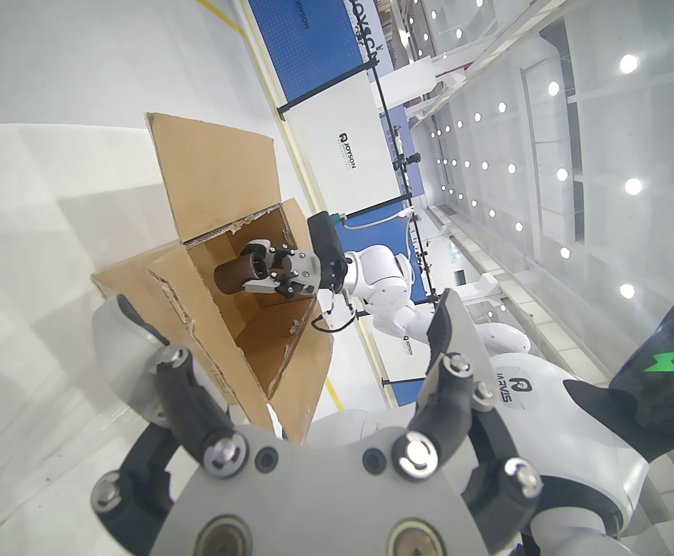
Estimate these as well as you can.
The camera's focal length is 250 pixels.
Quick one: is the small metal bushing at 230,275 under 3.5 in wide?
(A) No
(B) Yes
B

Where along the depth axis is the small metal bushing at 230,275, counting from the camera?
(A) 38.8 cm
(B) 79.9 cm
A

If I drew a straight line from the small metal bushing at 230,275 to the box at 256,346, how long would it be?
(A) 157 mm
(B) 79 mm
A

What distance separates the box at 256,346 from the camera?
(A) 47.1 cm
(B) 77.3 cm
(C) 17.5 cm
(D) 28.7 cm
A

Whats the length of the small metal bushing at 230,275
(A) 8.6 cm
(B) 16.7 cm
A

